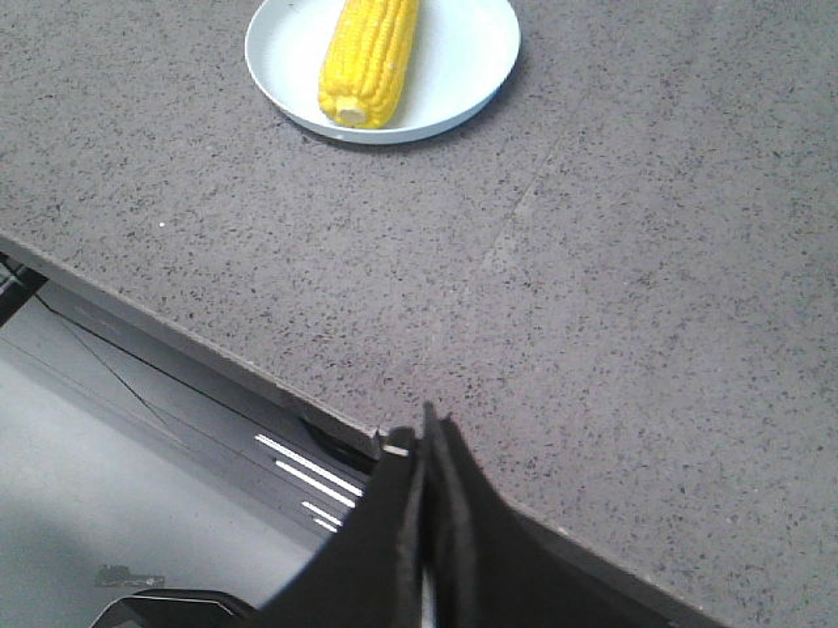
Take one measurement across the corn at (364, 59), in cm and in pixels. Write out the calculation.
True size ≈ 4.8 cm
Endpoints: (327, 51), (405, 68)
Apparent size = √((405 − 327)² + (68 − 51)²) = 80 px
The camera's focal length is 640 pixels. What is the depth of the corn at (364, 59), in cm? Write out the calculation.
Depth = focal length × true size ÷ apparent size = 640 × 4.8 ÷ 80 = 38.4 cm
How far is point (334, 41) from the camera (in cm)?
39.9
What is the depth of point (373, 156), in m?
0.405
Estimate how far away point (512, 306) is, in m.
0.346
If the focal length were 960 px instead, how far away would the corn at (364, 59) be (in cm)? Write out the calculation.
Depth = focal length × true size ÷ apparent size = 960 × 4.8 ÷ 80 = 57.6 cm
